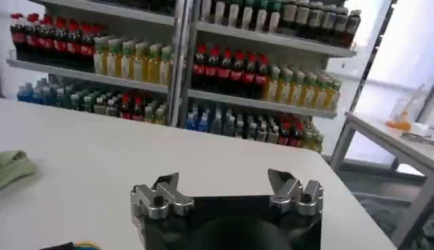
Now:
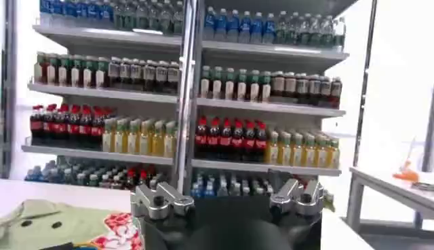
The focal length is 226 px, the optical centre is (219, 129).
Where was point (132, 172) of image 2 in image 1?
[127, 98]
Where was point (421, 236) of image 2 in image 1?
[395, 176]
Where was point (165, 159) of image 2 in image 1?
[160, 87]
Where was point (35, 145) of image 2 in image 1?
[21, 61]
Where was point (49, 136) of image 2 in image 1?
[35, 51]
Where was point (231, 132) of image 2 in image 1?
[231, 63]
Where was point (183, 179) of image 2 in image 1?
[178, 108]
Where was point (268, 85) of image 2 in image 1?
[277, 14]
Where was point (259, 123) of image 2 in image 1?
[261, 56]
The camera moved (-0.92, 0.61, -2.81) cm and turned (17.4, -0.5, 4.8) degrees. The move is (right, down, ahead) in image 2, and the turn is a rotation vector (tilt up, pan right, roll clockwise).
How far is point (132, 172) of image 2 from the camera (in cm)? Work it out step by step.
In image 1: (127, 98)
Lens distortion: small
Corrected for the turn = (127, 98) rotated by (-17.4, 0.5, -4.8) degrees = (129, 175)
Parallax in x = 129 − 132 = -3 px, too small to triangulate
Depth by eye ≈ 134.1 cm
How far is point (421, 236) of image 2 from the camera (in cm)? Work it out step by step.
In image 1: (395, 176)
Lens distortion: small
Corrected for the turn = (395, 176) rotated by (-17.4, 0.5, -4.8) degrees = (425, 238)
Parallax in x = 425 − 421 = 4 px, too small to triangulate
Depth by eye ≈ 205.4 cm
